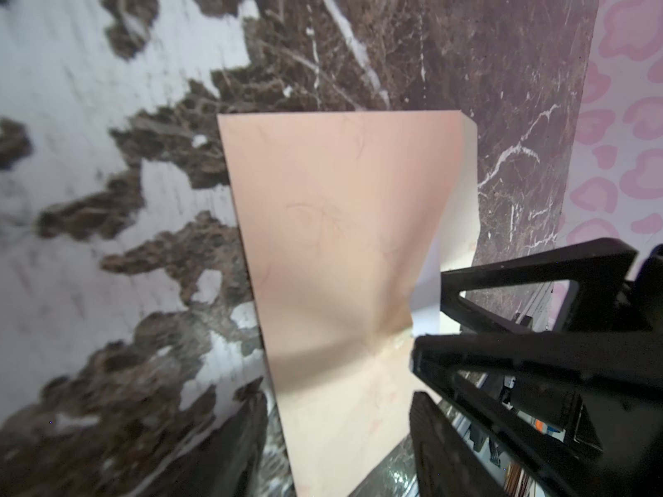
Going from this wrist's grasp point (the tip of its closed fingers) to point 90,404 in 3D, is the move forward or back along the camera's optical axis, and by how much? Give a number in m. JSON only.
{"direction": "back", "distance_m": 0.029}

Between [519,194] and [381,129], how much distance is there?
9.12 inches

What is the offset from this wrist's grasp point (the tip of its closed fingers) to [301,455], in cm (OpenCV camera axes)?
(-1.4, 2.9, 2.1)

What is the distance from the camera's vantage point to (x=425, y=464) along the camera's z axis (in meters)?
0.08

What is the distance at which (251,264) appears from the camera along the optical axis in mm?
85

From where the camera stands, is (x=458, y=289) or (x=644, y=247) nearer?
(x=458, y=289)

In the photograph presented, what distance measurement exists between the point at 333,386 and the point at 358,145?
9.3 centimetres

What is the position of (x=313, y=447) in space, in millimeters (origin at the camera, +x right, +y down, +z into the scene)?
(-7, 80, 120)

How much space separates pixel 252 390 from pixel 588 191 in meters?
0.64

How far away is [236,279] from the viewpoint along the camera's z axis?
8.3 centimetres

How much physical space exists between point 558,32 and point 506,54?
147mm

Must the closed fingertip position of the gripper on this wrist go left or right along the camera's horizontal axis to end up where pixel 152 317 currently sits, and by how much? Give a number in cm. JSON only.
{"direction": "left", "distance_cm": 4.6}

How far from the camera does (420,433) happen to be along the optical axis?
0.08 meters

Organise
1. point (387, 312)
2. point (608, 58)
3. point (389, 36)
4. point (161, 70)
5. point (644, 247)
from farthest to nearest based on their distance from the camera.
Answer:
point (644, 247) > point (608, 58) > point (387, 312) > point (389, 36) > point (161, 70)

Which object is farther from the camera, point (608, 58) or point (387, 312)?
point (608, 58)

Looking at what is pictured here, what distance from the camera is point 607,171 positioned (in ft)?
1.52

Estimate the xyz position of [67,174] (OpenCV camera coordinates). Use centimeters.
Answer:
(-5.2, -1.4, 5.5)

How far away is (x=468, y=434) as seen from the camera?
0.30 m

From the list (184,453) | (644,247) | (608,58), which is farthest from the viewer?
(644,247)

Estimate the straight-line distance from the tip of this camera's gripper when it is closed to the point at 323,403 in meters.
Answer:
0.03

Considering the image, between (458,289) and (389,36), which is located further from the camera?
(458,289)

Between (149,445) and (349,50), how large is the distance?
128 millimetres

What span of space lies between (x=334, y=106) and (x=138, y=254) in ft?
0.24

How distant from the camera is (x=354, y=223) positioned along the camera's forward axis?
0.355 ft

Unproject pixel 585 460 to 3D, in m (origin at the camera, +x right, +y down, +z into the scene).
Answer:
(0.078, 0.061, 0.084)

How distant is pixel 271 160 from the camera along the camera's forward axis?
0.274 ft

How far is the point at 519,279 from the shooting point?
12.1 centimetres
